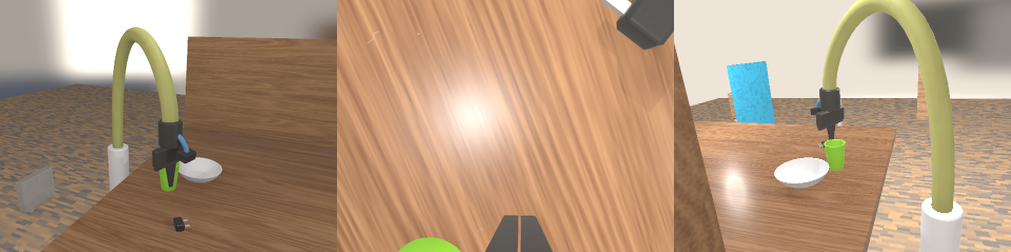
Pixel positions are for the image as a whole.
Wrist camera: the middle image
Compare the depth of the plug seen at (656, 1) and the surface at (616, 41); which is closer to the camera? The plug seen at (656, 1), by the look of it.
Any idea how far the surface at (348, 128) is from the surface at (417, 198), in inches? About 2.2 in.
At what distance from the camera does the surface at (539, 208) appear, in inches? Estimated at 6.5 in.
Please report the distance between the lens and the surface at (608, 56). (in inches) 6.0 in from the camera.
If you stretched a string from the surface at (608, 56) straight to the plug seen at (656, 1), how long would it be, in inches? 1.3 in
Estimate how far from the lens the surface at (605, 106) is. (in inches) Close to 6.1 in.
